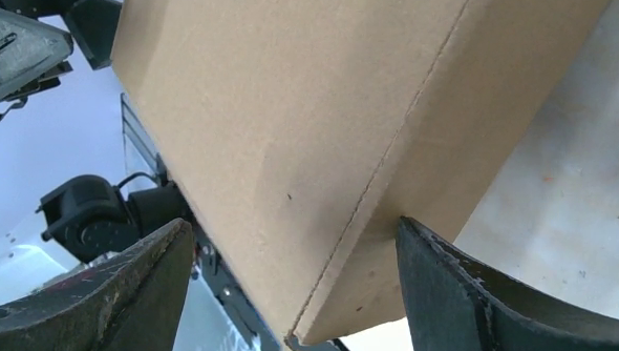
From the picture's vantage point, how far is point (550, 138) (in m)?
0.180

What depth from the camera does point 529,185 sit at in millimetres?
191

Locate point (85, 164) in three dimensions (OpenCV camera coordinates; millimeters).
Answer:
(-390, -20, 783)

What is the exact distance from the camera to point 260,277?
17.1 centimetres

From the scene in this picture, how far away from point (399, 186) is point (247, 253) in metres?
0.073

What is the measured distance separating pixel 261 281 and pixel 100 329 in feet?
0.301

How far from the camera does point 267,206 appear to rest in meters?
0.169

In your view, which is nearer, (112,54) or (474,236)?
(474,236)

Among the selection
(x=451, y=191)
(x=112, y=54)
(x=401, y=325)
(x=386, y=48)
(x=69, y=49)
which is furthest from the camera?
(x=112, y=54)

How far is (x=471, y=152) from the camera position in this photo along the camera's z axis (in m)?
0.150

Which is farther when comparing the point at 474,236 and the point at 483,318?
the point at 474,236

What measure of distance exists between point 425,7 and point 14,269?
1.574 ft

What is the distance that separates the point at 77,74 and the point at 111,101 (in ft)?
0.232

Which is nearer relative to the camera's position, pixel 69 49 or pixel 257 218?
pixel 257 218

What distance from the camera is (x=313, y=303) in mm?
151

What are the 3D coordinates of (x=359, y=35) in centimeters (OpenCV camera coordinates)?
(1.5, -4.3, 13.7)

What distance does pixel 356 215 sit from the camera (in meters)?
0.138

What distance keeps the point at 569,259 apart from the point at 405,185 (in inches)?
3.70

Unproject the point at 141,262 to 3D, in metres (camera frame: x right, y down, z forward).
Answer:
(-0.039, 0.020, 0.104)

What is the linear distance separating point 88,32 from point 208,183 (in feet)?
0.735

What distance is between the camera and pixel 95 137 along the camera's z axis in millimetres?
773

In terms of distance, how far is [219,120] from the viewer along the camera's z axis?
19.7 cm

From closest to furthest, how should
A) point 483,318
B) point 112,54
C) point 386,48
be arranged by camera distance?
1. point 483,318
2. point 386,48
3. point 112,54
